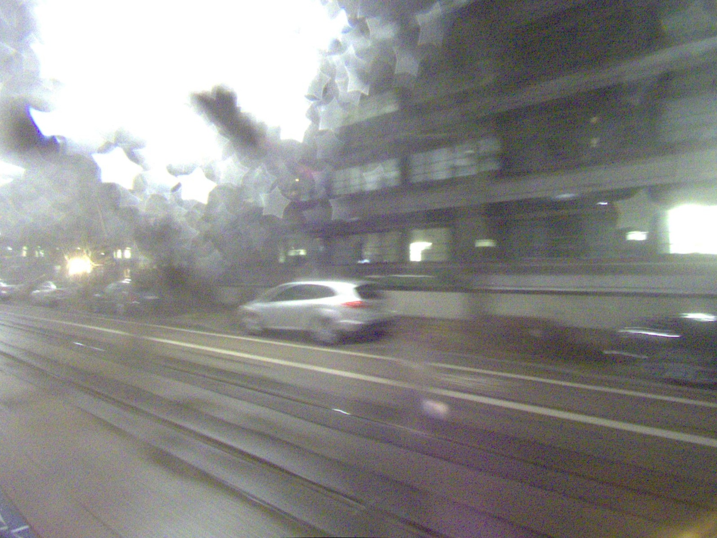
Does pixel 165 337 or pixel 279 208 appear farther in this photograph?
pixel 279 208

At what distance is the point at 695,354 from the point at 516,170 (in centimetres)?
1509

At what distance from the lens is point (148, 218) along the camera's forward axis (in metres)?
41.4

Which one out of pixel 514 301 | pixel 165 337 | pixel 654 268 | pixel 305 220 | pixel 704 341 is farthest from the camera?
pixel 305 220

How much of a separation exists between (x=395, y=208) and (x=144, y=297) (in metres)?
14.3

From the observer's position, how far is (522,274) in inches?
840

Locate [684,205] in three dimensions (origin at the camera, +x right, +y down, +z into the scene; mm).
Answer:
(12277, -2322, 17465)

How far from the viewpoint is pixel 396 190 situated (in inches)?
964

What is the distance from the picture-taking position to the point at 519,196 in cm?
2140

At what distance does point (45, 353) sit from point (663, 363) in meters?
10.9

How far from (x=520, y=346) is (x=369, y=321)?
3284 mm

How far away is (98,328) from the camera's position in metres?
12.9

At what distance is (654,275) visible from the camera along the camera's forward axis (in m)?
18.2

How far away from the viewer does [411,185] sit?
927 inches

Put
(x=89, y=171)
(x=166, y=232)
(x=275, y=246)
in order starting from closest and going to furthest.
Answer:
(x=89, y=171) → (x=275, y=246) → (x=166, y=232)

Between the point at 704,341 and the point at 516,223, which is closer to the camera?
the point at 704,341

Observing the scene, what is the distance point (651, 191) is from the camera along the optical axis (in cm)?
1833

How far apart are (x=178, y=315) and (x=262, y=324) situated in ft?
22.6

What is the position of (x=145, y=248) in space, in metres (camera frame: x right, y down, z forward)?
(-22.29, -2.14, 45.80)

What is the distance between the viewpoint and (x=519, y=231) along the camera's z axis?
2115 cm

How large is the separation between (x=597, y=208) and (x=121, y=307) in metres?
19.5

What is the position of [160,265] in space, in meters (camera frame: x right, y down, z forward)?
(-19.73, -0.34, 43.70)

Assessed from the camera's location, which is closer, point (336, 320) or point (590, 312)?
point (336, 320)
